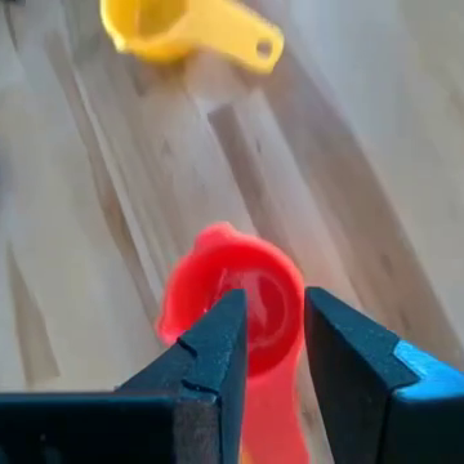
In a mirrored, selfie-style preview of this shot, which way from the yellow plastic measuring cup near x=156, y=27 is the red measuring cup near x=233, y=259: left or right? Left.
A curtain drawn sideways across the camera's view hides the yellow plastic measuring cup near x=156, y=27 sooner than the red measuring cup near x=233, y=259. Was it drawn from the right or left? Left.
